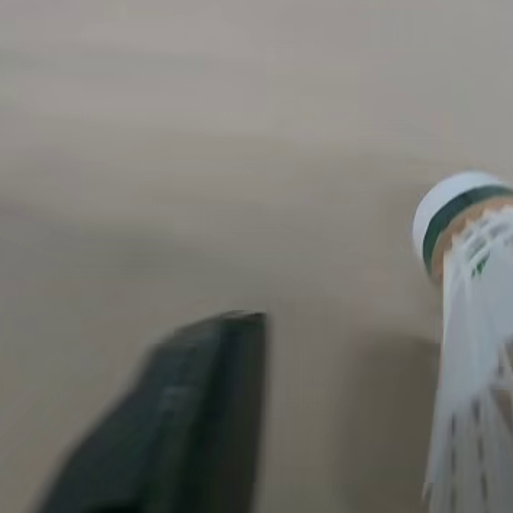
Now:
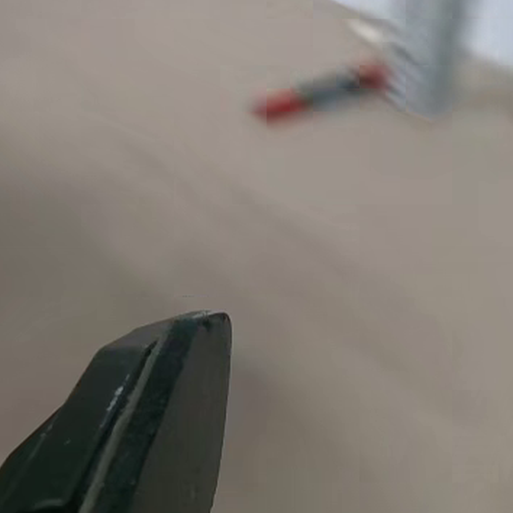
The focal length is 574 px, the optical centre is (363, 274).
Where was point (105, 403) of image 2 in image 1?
on the gripper
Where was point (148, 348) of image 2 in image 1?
on the gripper
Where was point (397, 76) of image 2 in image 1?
out of view
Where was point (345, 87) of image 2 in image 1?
out of view
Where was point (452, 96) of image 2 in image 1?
out of view
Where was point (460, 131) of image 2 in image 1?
out of view
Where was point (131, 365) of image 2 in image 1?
on the gripper
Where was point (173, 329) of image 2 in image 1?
on the gripper
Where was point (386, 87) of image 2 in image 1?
out of view
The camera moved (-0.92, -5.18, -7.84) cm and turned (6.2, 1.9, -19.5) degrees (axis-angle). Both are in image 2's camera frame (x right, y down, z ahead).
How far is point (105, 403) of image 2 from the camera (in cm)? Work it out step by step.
In image 1: it moves with the camera, so can't triangulate
Depth ≈ 6.4 cm
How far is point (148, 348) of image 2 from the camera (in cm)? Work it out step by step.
In image 1: it moves with the camera, so can't triangulate
Depth ≈ 7.4 cm
